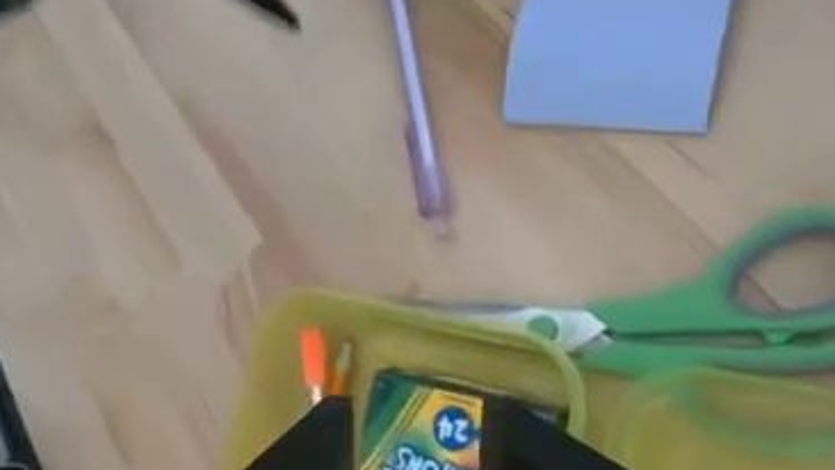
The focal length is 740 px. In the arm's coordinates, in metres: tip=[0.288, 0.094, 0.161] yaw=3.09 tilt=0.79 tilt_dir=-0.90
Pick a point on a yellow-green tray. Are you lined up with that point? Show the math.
Yellow-green tray: pixel (726, 432)
Spot straight below the gripper: (672, 443)
Offset right in the image ≈ 0.017 m
Offset up in the image ≈ 0.004 m
Image right, in the arm's axes = (cos(yaw), sin(yaw)) = (cos(3.09), sin(3.09)) = (-0.999, 0.052)
Image up, in the arm's axes = (-sin(yaw), cos(yaw)) = (-0.052, -0.999)
Move = offset right × image right + offset up × image up = 0.017 × (-0.999, 0.052) + 0.004 × (-0.052, -0.999) = (-0.017, -0.003) m
Goal = tip + move = (0.288, 0.094) + (-0.017, -0.003) = (0.271, 0.091) m
Length of the move = √((-0.017)² + (-0.003)²) = 0.017 m
Lined up (within 0.02 m)? 0.017 < 0.02, so yes
